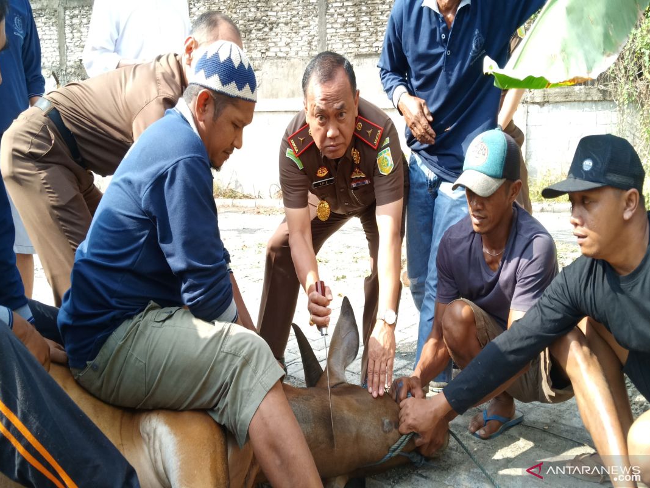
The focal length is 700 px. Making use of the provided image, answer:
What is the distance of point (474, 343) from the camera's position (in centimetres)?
388

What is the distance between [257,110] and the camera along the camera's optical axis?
45.1ft

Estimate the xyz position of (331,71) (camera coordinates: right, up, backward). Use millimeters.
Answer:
(39, 995, -4068)

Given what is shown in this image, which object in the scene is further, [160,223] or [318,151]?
[318,151]

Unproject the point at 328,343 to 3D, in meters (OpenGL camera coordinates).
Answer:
(0.02, -0.78, -5.52)

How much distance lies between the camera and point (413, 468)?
375 cm

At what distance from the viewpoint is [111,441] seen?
2839mm

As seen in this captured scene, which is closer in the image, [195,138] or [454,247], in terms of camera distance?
[195,138]

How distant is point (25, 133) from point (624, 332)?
3398 mm

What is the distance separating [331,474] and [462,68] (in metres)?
2.62

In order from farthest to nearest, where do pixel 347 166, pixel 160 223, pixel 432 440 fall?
1. pixel 347 166
2. pixel 432 440
3. pixel 160 223

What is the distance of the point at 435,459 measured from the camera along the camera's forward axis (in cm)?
379

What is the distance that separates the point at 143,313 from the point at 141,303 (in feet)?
0.22

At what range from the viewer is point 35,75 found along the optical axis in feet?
17.2

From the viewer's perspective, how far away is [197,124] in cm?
315

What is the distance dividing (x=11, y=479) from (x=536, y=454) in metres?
2.61

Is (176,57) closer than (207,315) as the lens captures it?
No

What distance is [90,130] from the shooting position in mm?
4198

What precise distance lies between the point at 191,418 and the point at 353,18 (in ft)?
39.6

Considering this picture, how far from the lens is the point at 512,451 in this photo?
3.83 m

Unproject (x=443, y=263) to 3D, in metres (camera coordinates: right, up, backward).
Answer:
(0.70, -0.11, -4.16)

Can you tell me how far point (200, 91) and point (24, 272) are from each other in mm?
2708

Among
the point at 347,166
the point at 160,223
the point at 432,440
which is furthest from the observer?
the point at 347,166
